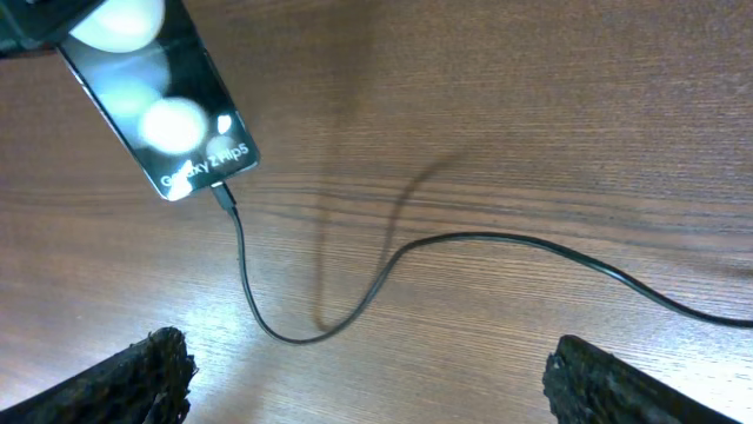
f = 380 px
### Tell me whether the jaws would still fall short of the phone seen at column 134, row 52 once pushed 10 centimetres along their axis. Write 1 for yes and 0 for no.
1

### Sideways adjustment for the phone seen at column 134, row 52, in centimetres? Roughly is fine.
13 centimetres to the left

